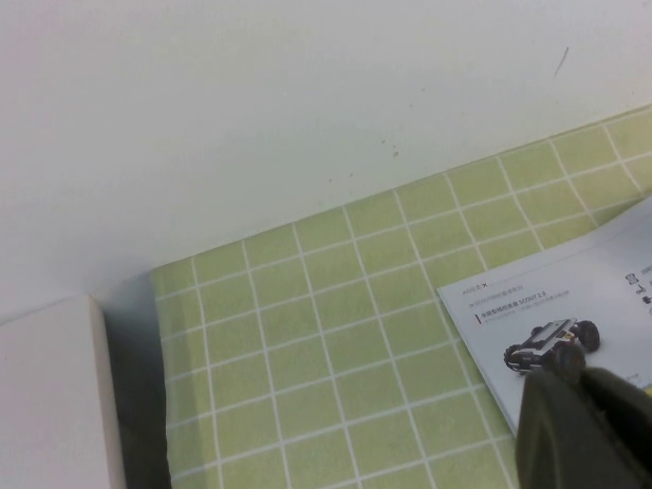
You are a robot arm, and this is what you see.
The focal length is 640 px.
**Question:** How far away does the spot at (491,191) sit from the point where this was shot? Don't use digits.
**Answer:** Fifty-eight centimetres.

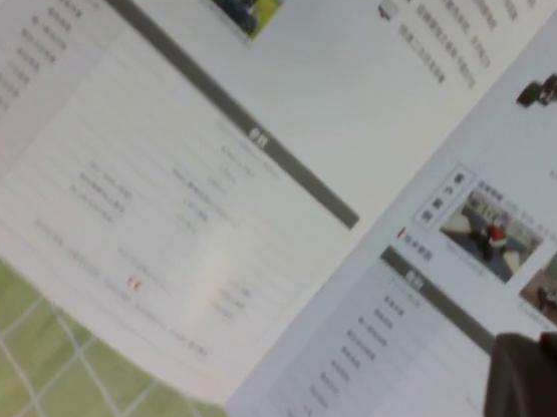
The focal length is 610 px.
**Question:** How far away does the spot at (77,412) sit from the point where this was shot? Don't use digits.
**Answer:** Thirty-seven centimetres.

